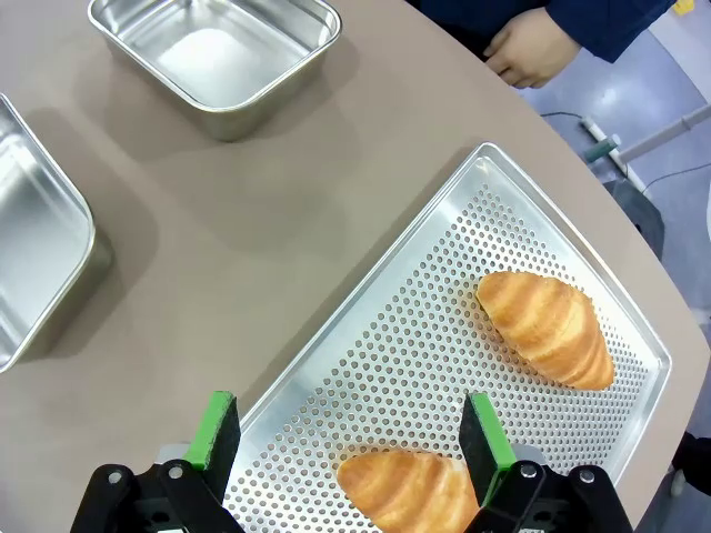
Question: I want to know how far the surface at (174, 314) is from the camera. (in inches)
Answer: Approximately 9.6 in.

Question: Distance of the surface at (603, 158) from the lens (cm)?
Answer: Approximately 150.0 cm.

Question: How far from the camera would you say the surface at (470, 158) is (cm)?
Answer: Approximately 29.2 cm.

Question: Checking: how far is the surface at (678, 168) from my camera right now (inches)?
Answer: Approximately 62.8 in.

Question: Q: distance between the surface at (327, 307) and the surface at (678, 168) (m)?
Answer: Approximately 2.267 m.

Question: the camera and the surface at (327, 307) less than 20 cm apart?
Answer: No.

